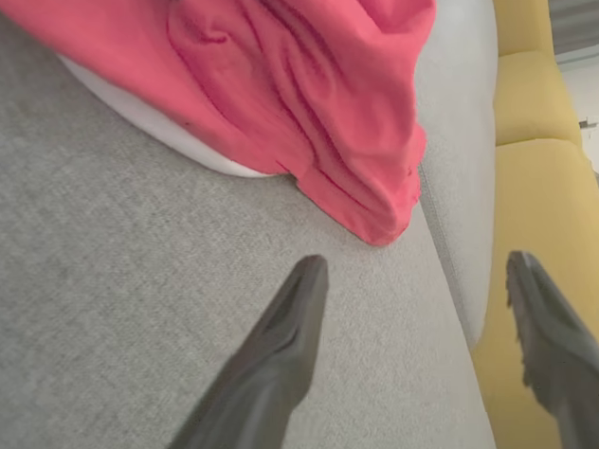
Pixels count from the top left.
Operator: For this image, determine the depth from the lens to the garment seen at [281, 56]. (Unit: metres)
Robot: Estimated at 0.181 m.
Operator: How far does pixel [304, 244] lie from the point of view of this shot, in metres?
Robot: About 0.232 m from the camera.
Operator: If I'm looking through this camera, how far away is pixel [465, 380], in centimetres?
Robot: Roughly 48.8 cm.
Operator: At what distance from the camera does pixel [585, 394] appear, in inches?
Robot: The camera is 2.4 in from pixel [585, 394].
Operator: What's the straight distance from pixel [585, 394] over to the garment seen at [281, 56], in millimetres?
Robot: Close to 157 mm.
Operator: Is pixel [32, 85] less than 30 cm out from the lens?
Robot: Yes.
